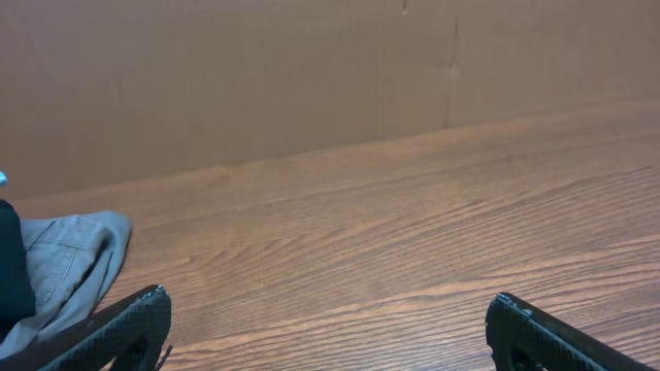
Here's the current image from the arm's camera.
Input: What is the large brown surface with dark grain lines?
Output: A wood-grain surface
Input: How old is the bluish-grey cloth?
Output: The photo can't show how old the cloth is.
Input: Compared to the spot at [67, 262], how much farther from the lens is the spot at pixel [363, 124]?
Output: 0.287 m.
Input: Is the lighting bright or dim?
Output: Fairly dim
